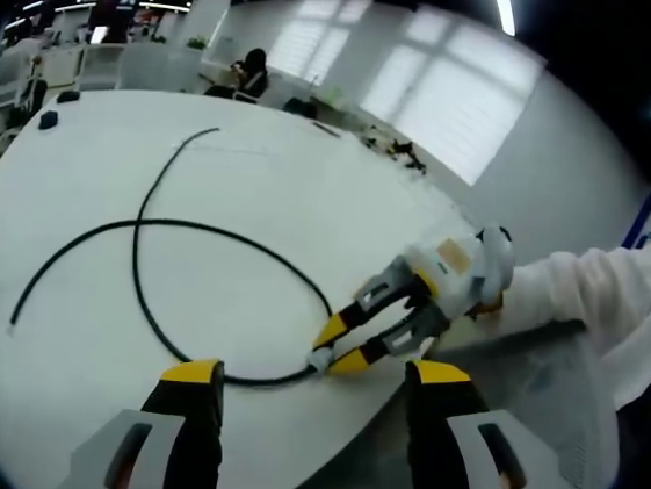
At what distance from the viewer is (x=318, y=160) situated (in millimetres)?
761

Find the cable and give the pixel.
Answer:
(196, 225)

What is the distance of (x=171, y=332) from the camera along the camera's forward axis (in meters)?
0.186

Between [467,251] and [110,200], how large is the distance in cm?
41.8

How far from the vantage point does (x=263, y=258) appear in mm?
323

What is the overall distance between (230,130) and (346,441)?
0.758 meters

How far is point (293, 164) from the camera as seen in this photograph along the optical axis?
25.10 inches

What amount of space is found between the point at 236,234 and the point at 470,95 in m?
2.610

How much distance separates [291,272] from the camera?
330mm

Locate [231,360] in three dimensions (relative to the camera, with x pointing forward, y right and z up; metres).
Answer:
(0.199, -0.087, -0.108)

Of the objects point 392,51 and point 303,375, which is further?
point 392,51

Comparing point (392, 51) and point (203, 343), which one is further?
point (392, 51)

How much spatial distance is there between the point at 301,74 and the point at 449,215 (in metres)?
3.022

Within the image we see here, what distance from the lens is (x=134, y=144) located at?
0.363 m

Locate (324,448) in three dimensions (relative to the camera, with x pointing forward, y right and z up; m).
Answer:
(0.169, 0.002, -0.188)

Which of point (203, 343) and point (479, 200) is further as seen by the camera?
point (479, 200)

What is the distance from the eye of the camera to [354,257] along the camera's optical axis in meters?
0.436

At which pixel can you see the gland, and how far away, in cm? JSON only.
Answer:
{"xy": [319, 359], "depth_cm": 22.8}

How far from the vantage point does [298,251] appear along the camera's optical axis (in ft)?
1.214
